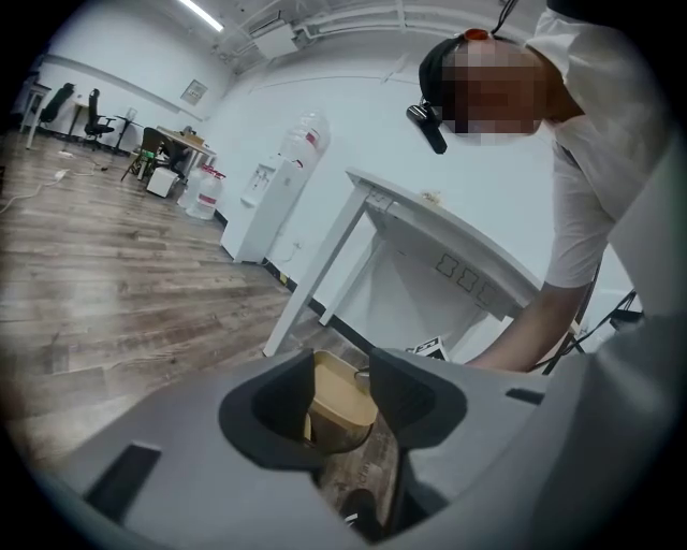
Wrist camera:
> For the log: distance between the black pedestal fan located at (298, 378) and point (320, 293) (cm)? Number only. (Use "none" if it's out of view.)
none
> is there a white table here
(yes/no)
Yes
